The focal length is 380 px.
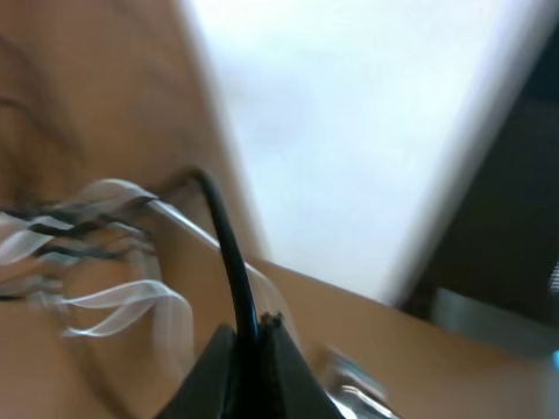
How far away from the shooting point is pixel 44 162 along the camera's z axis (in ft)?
1.133

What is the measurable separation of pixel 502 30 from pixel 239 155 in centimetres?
44.6

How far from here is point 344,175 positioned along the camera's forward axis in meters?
0.629

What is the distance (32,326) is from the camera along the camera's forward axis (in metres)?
0.388

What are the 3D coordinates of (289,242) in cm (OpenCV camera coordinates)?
(2.2, 8.4, 96.0)

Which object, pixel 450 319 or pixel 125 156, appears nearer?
pixel 125 156

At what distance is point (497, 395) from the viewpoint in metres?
0.912

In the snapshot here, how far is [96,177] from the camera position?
0.416 m

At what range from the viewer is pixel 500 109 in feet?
1.518

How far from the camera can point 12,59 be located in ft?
0.947

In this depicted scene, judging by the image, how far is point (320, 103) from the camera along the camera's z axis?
1.675 ft

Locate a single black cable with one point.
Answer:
[224,238]

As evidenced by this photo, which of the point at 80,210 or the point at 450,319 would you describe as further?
the point at 450,319

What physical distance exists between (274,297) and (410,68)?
2.584ft

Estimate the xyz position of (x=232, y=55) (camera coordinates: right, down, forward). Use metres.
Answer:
(-0.063, -0.204, 0.496)

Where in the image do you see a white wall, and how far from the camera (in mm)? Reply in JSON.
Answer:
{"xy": [366, 129], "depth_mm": 522}

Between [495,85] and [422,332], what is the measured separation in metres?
0.747

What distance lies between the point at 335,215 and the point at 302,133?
23.0 cm

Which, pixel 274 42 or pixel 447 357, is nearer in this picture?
pixel 274 42
